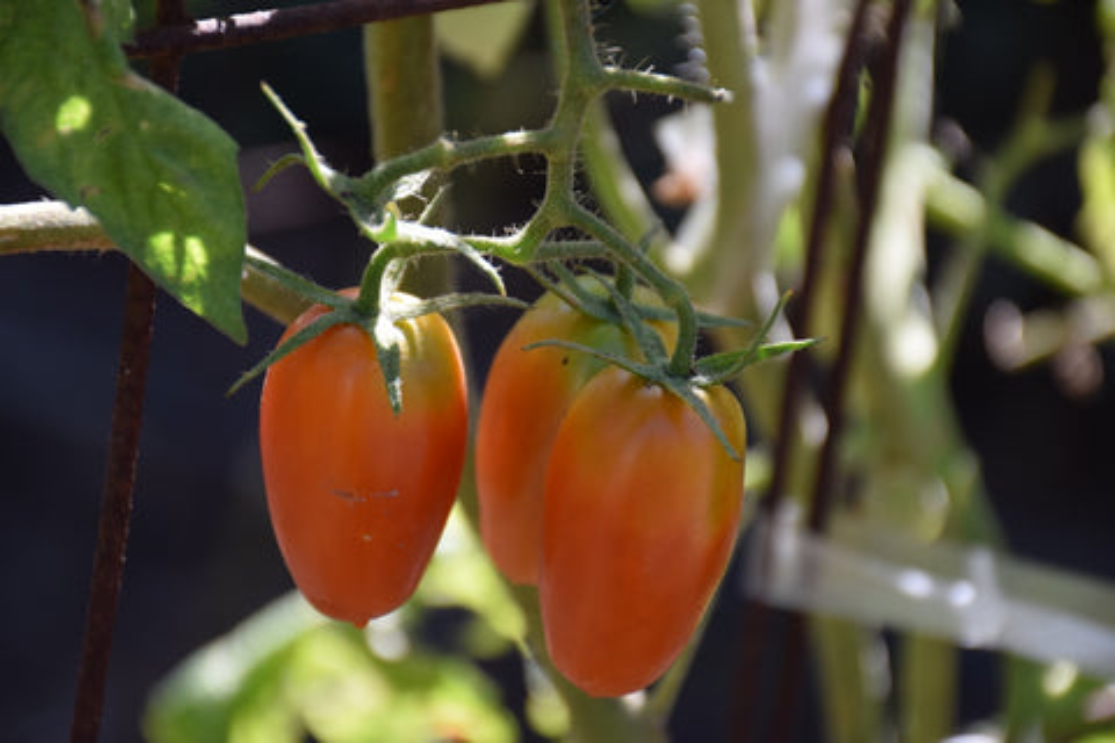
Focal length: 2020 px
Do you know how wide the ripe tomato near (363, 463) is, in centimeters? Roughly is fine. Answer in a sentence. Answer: Measured across, the ripe tomato near (363, 463) comes to 4 cm.
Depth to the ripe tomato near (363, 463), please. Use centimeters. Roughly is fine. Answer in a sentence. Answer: The distance from the camera to the ripe tomato near (363, 463) is 37 cm.
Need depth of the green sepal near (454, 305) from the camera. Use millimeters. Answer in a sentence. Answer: The camera is separated from the green sepal near (454, 305) by 375 mm.
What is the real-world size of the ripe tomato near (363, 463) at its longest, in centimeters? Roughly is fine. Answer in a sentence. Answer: The longest measurement of the ripe tomato near (363, 463) is around 6 cm.
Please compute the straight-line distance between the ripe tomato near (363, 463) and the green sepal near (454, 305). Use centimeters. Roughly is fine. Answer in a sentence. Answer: The distance separating the ripe tomato near (363, 463) and the green sepal near (454, 305) is roughly 3 cm.
